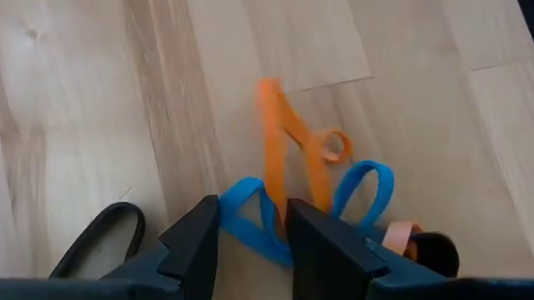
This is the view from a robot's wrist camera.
fingertip centering move for the black strip located at <113, 214> - 4.5 centimeters to the left, 0.5 centimeters up.
